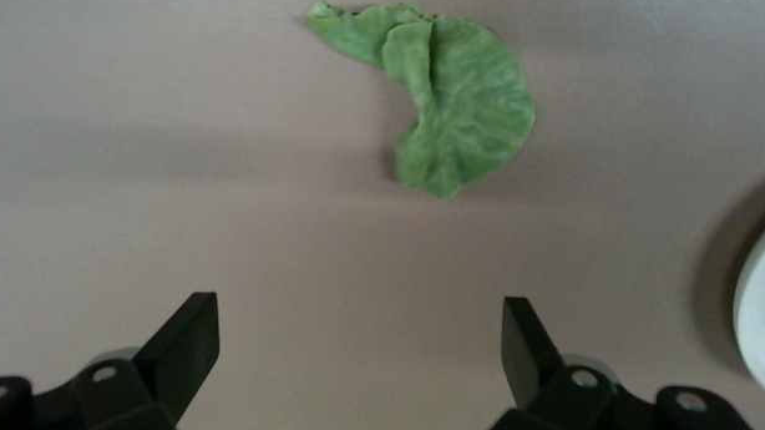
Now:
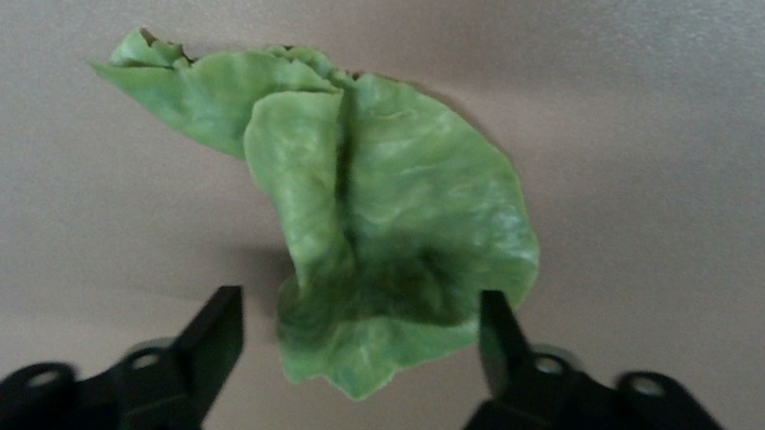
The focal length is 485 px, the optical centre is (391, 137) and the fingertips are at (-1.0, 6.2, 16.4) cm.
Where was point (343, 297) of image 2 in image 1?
[433, 137]
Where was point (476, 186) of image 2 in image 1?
[499, 71]
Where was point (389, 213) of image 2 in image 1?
[456, 88]
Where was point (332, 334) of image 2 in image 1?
[426, 162]
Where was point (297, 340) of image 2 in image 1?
[411, 163]
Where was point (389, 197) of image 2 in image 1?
[456, 78]
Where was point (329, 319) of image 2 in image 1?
[427, 149]
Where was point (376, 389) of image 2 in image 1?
[450, 197]
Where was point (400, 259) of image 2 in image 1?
[462, 116]
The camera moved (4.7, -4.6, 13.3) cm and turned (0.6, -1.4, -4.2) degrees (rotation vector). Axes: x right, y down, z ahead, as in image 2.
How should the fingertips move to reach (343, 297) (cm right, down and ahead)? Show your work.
Match in image 1: (433, 137)
Lens distortion: small
With the camera's turn undone = (433, 137) rotated by (-0.6, 1.4, 4.2) degrees = (445, 146)
Parallax in y = 146 - 297 = -151 px
Pixels from centre = 146 - 137 = 9 px
Depth = (focal length * move down - pixels from centre * move ahead) / parallax = (485 * (-4.6) - 9 * 13.3) / (-151) = (-2231 - 119.7) / (-151) = -2350.7 / (-151) = 15.6 cm
Right of the camera = (x - centre x) * depth / focal length = (343 - 391) * 15.6 / 485 = -1.5 cm
Down from the camera = (y - centre y) * depth / focal length = (297 - 137) * 15.6 / 485 = 5.1 cm
From the fingertips = (right, down, depth) - fingertips = (-1.5, 5.1, 15.6) - (-1.0, 6.2, 16.4) = (-0.5, -1.1, -0.8) cm
Would closing now pinch that exact spot? maybe
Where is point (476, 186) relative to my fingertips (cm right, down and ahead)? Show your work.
Match in image 1: (499, 71)
Lens distortion: small
With the camera's turn undone = (499, 71) rotated by (-0.6, 1.4, 4.2) degrees = (516, 84)
Parallax in y = 84 - 186 = -102 px
Pixels from centre = 84 - 137 = -53 px
Depth = (focal length * move down - pixels from centre * move ahead) / parallax = (485 * (-4.6) - (-53) * 13.3) / (-102) = (-2231 - (-704.9)) / (-102) = -1526.1 / (-102) = 15.0 cm
Right of the camera = (x - centre x) * depth / focal length = (476 - 391) * 15.0 / 485 = 2.6 cm
Down from the camera = (y - centre y) * depth / focal length = (186 - 137) * 15.0 / 485 = 1.5 cm
From the fingertips = (right, down, depth) - fingertips = (2.6, 1.5, 15.0) - (-1.0, 6.2, 16.4) = (3.6, -4.7, -1.4) cm
Would closing now pinch that exact spot? no
